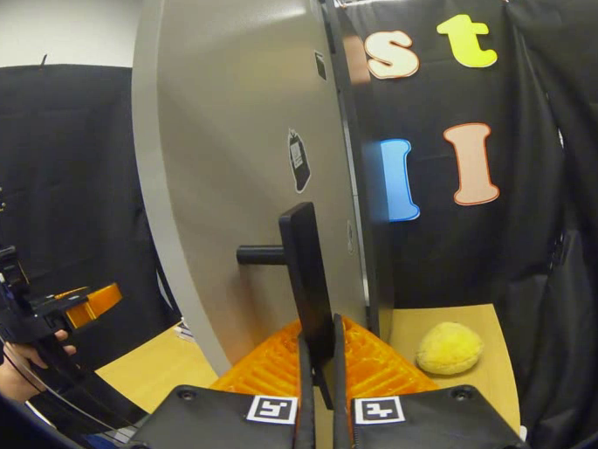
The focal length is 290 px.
Is pixel (432, 31) nearer to the camera than the yellow ball @ (450, 348), or the other way round?
yellow ball @ (450, 348)

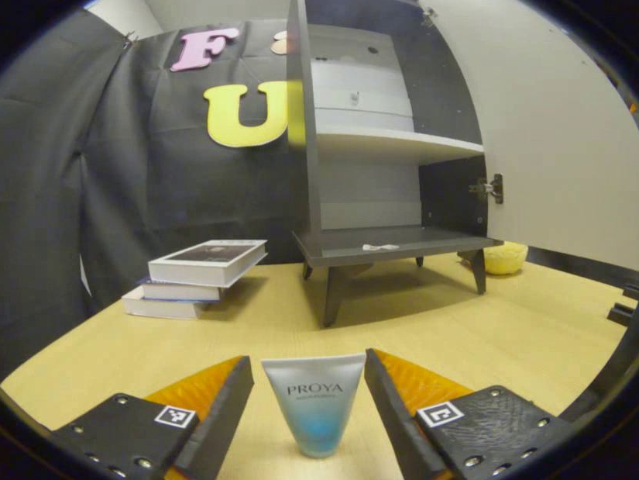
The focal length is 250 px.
Is the cabinet @ (355, 133) nearer to the camera than pixel (128, 126), or the other way round?
cabinet @ (355, 133)

